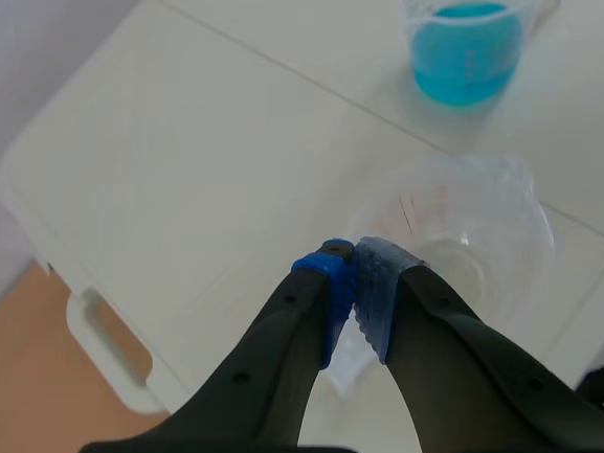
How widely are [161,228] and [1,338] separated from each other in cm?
48.9

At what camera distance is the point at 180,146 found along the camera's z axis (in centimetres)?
37.7

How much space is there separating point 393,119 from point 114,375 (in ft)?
0.964

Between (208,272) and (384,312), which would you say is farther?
(208,272)

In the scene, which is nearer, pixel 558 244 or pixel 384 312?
pixel 384 312

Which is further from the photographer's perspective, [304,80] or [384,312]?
[304,80]

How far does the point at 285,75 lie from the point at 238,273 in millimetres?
182

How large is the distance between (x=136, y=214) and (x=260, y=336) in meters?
0.322

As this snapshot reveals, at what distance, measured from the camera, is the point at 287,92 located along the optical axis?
1.187ft

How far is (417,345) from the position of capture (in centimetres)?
8.5

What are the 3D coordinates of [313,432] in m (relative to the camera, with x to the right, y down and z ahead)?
(0.007, 0.131, 0.255)

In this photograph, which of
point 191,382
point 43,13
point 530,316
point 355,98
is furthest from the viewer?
point 43,13

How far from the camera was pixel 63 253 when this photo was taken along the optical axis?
368mm

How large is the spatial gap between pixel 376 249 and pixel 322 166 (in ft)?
0.727

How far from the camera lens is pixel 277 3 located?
1.336ft

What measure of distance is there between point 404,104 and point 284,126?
0.327 feet

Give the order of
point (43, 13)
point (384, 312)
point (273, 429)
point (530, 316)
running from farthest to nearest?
1. point (43, 13)
2. point (530, 316)
3. point (384, 312)
4. point (273, 429)

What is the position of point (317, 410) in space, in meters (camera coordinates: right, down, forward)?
(0.010, 0.118, 0.259)

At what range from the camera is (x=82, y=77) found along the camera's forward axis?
0.458 m

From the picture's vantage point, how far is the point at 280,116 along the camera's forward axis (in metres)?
0.355

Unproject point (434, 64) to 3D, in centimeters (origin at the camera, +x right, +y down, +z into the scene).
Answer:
(8.9, -10.9, 27.6)

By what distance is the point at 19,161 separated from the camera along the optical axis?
1.431 feet

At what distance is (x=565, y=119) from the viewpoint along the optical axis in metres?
0.279
